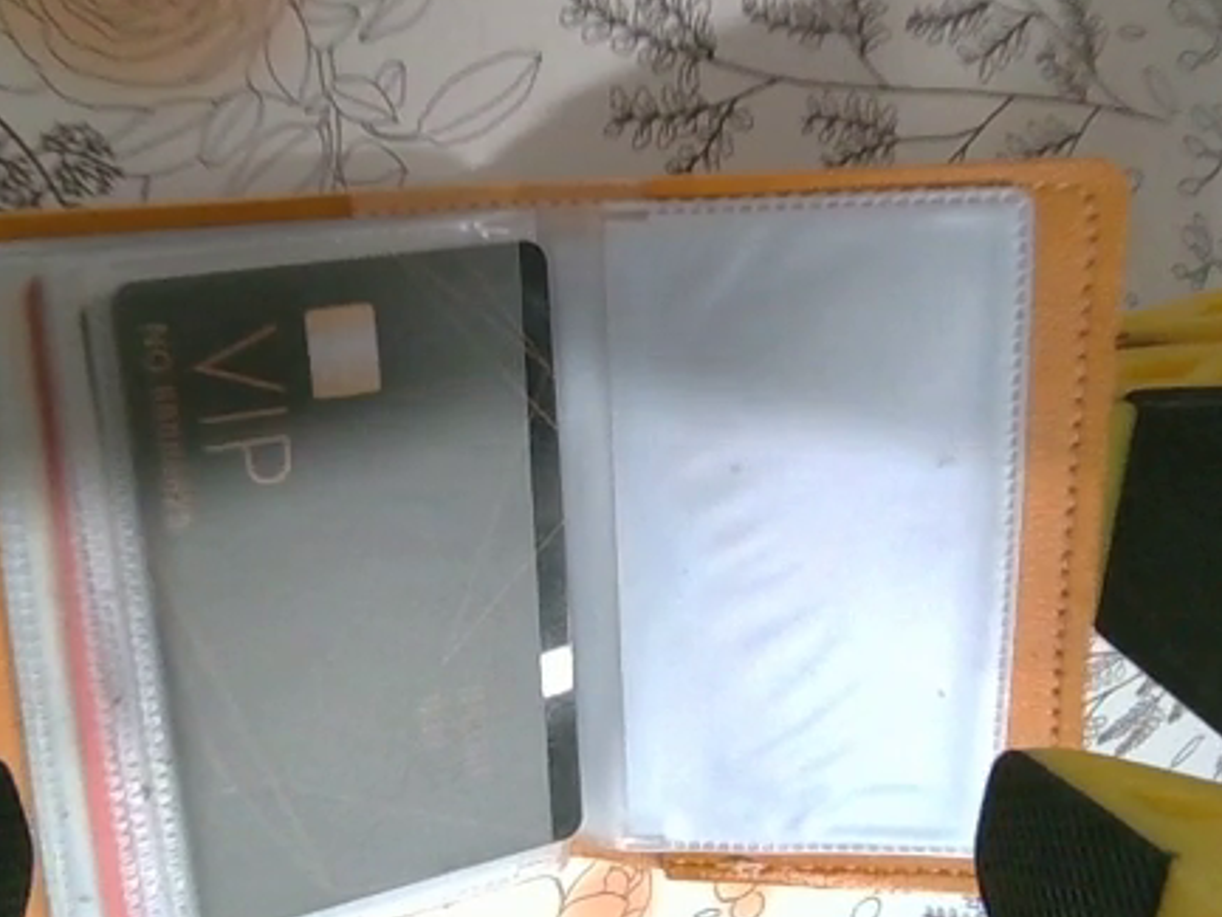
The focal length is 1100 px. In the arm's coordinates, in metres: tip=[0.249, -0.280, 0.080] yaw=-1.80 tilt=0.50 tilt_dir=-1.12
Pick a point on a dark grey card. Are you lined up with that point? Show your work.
Dark grey card: pixel (362, 571)
Spot straight below the gripper: (336, 617)
Offset right in the picture: about 0.004 m
Offset up in the picture: about 0.006 m
Picture right, in the arm's axes = (cos(yaw), sin(yaw)) = (cos(-1.80), sin(-1.80)) = (-0.227, -0.974)
Picture up, in the arm's axes = (-sin(yaw), cos(yaw)) = (0.974, -0.227)
Move = offset right * picture right + offset up * picture up = 0.004 * (-0.227, -0.974) + 0.006 * (0.974, -0.227) = (0.005, -0.005) m
New position = tip + move = (0.249, -0.280) + (0.005, -0.005) = (0.254, -0.285) m
Distance to move = sqrt(0.005^2 + (-0.005)^2) = 0.007 m
Lined up (within 0.02 m)? 0.007 < 0.02, so yes
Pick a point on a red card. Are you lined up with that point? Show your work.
Red card: pixel (71, 627)
Spot straight below the gripper: (336, 617)
Offset right in the picture: about -0.031 m
Offset up in the picture: about 0.003 m
Picture right, in the arm's axes = (cos(yaw), sin(yaw)) = (cos(-1.80), sin(-1.80)) = (-0.227, -0.974)
Picture up, in the arm's axes = (-sin(yaw), cos(yaw)) = (0.974, -0.227)
Move = offset right * picture right + offset up * picture up = -0.031 * (-0.227, -0.974) + 0.003 * (0.974, -0.227) = (0.010, 0.030) m
New position = tip + move = (0.249, -0.280) + (0.010, 0.030) = (0.259, -0.250) m
Distance to move = sqrt(0.010^2 + 0.030^2) = 0.032 m
Lined up (within 0.02 m)? 0.032 >= 0.02, so no
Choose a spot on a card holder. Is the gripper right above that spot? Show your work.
Card holder: pixel (811, 514)
Spot straight below the gripper: (336, 617)
Offset right in the picture: about 0.062 m
Offset up in the picture: about 0.010 m
Picture right, in the arm's axes = (cos(yaw), sin(yaw)) = (cos(-1.80), sin(-1.80)) = (-0.227, -0.974)
Picture up, in the arm's axes = (-sin(yaw), cos(yaw)) = (0.974, -0.227)
Move = offset right * picture right + offset up * picture up = 0.062 * (-0.227, -0.974) + 0.010 * (0.974, -0.227) = (-0.004, -0.063) m
New position = tip + move = (0.249, -0.280) + (-0.004, -0.063) = (0.245, -0.343) m
Distance to move = sqrt((-0.004)^2 + (-0.063)^2) = 0.063 m
Lined up (within 0.02 m)? 0.063 >= 0.02, so no
